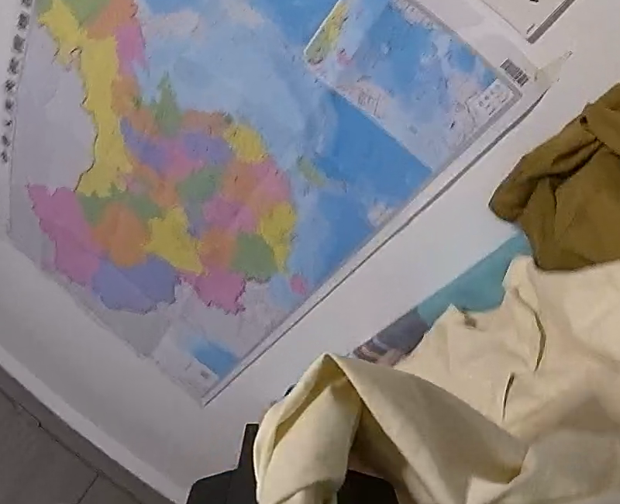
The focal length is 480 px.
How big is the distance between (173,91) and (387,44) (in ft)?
0.917

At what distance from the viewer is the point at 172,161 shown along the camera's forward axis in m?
0.655

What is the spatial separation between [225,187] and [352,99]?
0.227 metres

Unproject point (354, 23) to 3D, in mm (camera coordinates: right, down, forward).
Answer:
(48, -239, 457)

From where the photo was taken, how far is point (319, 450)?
84 mm

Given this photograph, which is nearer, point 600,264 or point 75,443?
point 600,264

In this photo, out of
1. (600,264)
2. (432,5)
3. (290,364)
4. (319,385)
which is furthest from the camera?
(290,364)

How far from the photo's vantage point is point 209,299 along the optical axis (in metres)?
0.816

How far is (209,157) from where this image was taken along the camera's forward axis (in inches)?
24.67

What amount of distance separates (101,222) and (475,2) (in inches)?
27.34

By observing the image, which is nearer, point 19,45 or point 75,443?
point 19,45

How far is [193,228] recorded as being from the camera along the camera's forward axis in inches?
28.49

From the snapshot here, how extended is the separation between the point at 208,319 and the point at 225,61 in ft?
1.580

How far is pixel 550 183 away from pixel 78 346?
4.000 feet

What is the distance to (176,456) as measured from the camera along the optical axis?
55.22 inches

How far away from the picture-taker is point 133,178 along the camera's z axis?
2.317 feet

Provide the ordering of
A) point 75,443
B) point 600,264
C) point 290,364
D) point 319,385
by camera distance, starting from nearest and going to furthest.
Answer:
point 319,385 → point 600,264 → point 290,364 → point 75,443

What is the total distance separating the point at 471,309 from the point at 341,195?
211 mm

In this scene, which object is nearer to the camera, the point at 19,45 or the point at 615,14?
the point at 615,14

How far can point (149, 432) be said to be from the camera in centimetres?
136.1

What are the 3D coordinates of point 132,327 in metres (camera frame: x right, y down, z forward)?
(-0.389, 0.159, 0.993)

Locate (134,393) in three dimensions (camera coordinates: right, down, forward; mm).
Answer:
(-485, 381, 1216)

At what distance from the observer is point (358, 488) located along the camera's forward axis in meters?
0.090
